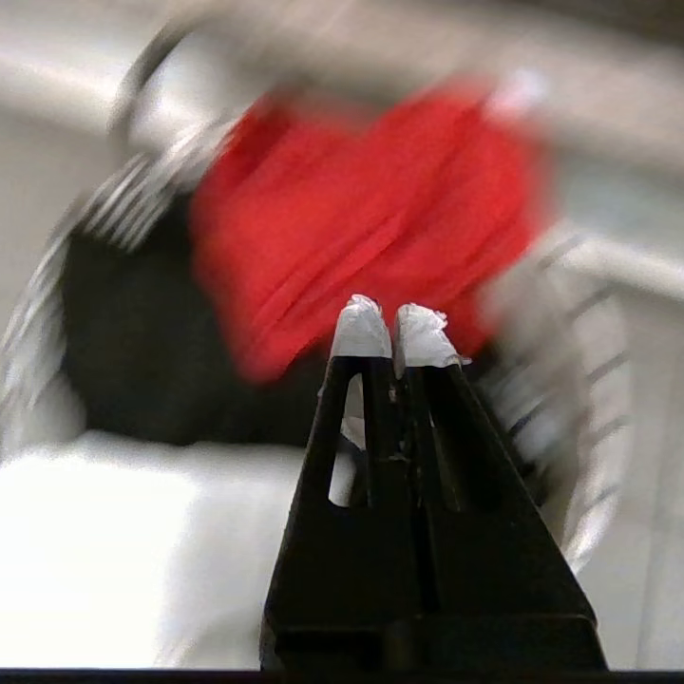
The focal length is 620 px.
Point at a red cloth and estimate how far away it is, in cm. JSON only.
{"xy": [382, 212], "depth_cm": 35.7}
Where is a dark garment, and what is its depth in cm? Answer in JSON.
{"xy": [162, 390], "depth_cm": 37.2}
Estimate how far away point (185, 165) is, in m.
0.430
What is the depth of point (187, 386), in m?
0.372
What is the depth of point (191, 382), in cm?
37.3
